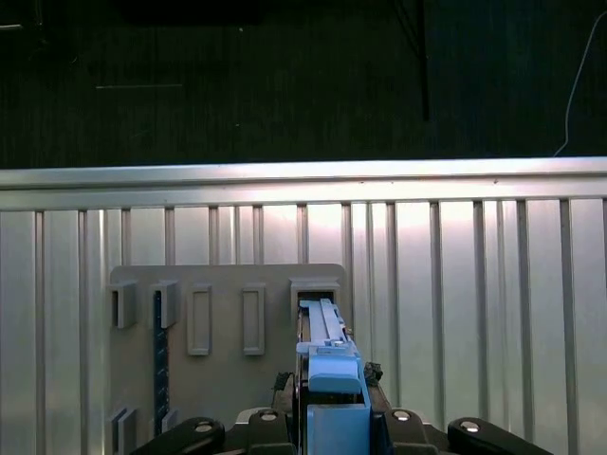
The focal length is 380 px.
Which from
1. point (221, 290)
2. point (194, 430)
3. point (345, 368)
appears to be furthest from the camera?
point (221, 290)

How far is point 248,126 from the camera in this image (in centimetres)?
112.9

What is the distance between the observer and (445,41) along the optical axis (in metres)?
1.147

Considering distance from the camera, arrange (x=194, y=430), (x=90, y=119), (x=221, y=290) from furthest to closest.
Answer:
(x=90, y=119) → (x=221, y=290) → (x=194, y=430)

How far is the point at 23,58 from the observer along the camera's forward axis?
1.127 meters

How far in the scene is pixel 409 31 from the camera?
1108mm

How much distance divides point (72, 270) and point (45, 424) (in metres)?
0.138

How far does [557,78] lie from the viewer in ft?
3.789

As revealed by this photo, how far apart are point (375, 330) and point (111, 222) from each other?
254mm

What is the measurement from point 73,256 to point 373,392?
0.998ft

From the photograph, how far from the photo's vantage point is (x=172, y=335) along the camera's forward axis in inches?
12.75

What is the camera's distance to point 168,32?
113.3 centimetres

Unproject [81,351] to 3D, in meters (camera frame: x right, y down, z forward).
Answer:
(-0.197, 0.106, 0.332)

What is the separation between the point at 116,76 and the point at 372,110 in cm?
78.2

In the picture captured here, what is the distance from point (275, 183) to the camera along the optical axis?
0.335 m

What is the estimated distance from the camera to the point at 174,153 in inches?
44.36

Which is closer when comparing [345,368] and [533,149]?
[345,368]

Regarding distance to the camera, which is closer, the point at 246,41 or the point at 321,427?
the point at 321,427

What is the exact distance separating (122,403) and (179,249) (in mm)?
142

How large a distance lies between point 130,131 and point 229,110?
12.09 inches

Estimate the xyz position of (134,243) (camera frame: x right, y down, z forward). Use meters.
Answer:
(-0.150, 0.009, 0.334)

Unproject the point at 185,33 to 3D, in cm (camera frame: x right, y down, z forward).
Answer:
(-35.5, -60.6, 113.3)

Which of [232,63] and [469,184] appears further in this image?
[232,63]
